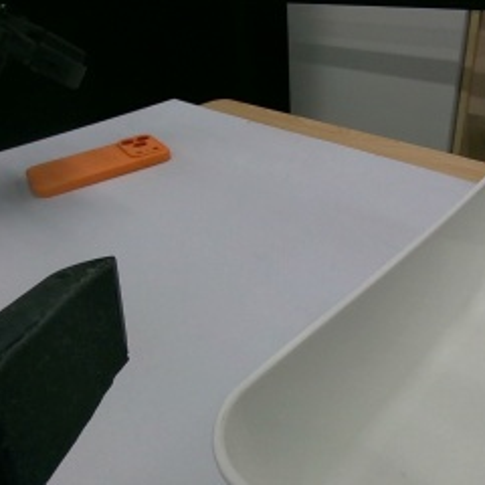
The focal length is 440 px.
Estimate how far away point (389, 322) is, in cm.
18.9
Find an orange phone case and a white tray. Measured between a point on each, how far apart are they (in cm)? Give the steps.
Orange phone case: pixel (138, 152), depth ≈ 51.1 cm
White tray: pixel (415, 393), depth ≈ 22.9 cm
Offset across the image ≈ 30.7 cm
Depth offset = 51.1 - 22.9 = 28.2 cm
Distance = √(offset across the image² + depth offset²) = √(30.7² + 28.2²) = 41.7 cm
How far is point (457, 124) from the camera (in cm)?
148.2
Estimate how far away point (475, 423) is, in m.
0.213
